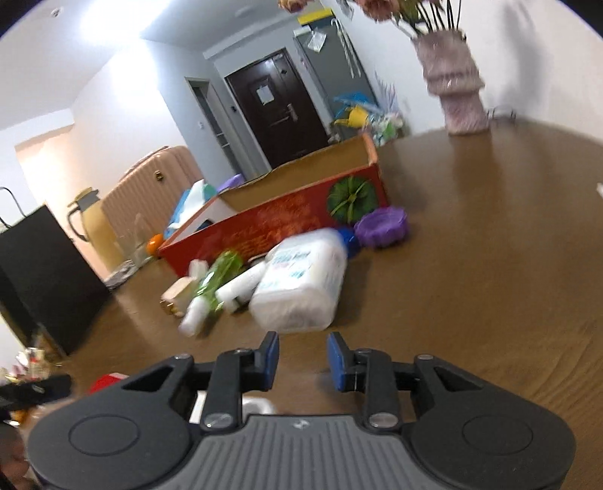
> From this photo, how wide is the purple dish near column 383, row 226 in mm? Roughly is fine.
approx. 55 millimetres
> In this picture, how far from the camera is the red cardboard box near column 286, row 222 in mm? Roughly is fine.
approx. 331 millimetres
> Who's closer to the camera, the green tube near column 219, row 271 or the large white bottle near column 302, row 287?
the large white bottle
